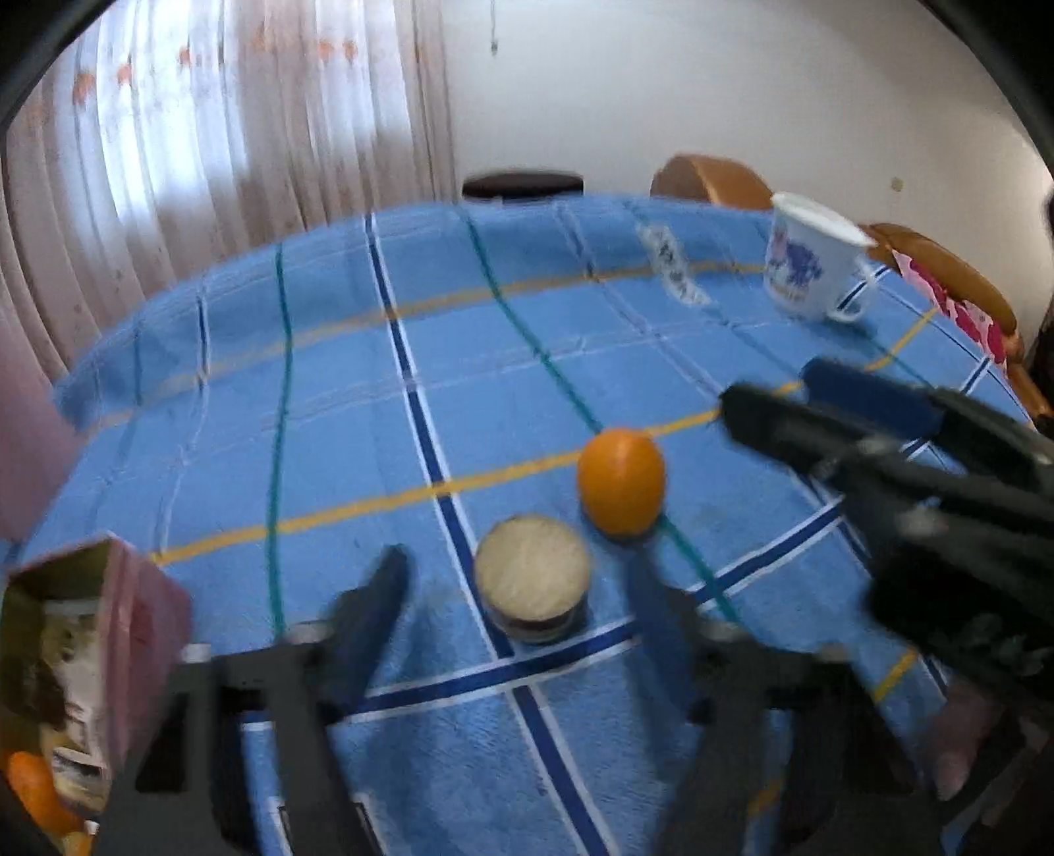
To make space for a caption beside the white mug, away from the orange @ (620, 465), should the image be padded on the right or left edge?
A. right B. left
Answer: A
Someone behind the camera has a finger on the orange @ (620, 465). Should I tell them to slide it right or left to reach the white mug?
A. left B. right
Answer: B
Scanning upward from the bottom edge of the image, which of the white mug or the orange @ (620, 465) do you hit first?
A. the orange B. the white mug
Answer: A
